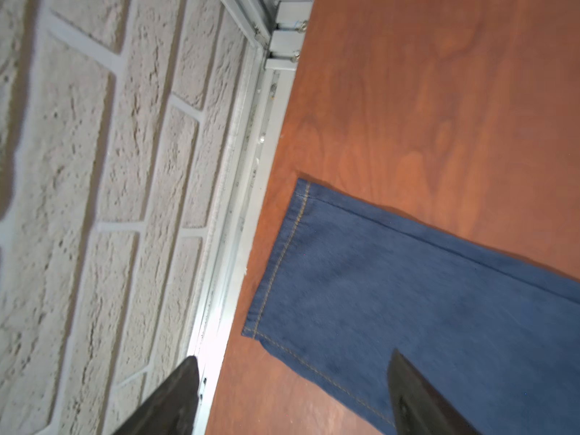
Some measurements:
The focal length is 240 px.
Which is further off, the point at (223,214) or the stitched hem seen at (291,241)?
The point at (223,214).
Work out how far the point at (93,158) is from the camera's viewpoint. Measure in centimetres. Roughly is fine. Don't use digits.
Eighteen centimetres.
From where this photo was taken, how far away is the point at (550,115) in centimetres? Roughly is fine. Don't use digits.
Eighteen centimetres.
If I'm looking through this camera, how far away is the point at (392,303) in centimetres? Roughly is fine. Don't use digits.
Twenty-one centimetres.
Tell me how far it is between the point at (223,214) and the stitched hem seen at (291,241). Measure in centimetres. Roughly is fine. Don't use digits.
Twelve centimetres.
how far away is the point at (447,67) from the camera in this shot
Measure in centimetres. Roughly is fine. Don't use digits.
Twenty centimetres.
